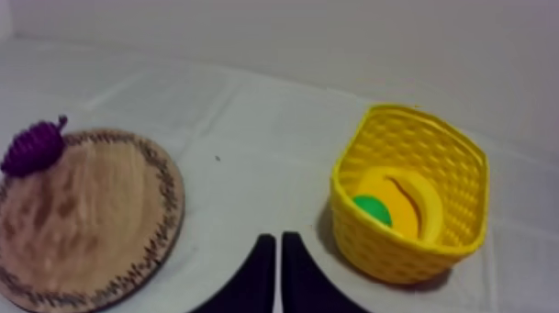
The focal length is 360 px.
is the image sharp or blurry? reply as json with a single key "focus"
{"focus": "blurry"}
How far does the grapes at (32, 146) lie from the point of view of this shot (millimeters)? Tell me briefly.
I'd estimate 433 millimeters.
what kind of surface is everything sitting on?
a pale, whitish flat surface
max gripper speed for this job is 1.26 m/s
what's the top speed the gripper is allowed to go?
the gripper can go up to 1.26 m/s.
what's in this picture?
a gripper is over a pale surface with a round brown board or mat that has a purple item on it, and a yellow basket holding a few colorful items.
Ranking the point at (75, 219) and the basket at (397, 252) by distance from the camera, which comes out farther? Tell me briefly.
The point at (75, 219) is further away.
